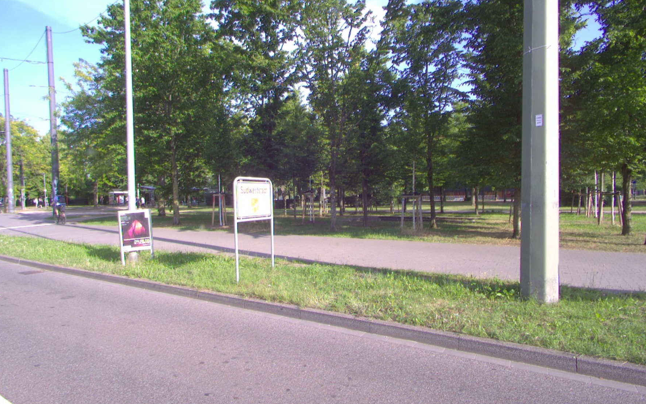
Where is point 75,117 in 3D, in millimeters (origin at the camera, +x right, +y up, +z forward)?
(-16534, 5430, 23554)

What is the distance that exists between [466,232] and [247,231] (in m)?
8.07

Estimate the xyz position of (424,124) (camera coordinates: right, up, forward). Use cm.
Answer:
(343, 253, 1229)

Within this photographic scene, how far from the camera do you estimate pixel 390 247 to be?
357 inches

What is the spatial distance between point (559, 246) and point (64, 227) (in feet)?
66.1

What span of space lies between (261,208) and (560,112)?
472 cm

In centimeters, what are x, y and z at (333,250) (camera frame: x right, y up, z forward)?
(24, -116, 885)

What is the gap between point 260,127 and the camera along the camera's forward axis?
14.6 metres

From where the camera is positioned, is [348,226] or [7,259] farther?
[348,226]

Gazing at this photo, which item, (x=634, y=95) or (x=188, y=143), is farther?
(x=188, y=143)

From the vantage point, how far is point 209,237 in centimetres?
1191

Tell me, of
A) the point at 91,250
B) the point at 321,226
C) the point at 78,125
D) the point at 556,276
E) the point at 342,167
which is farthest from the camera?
the point at 78,125

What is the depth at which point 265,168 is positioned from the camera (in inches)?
544

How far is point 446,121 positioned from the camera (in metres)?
12.0

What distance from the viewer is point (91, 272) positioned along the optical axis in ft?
24.7

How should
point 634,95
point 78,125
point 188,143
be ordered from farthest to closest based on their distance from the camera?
point 78,125, point 188,143, point 634,95

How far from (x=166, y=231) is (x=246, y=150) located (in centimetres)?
447

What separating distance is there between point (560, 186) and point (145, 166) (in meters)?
17.4

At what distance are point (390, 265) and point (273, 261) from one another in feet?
7.56

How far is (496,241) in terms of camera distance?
9.92 metres

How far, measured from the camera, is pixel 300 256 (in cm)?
819

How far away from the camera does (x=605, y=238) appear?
10.8 m

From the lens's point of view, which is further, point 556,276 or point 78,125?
point 78,125
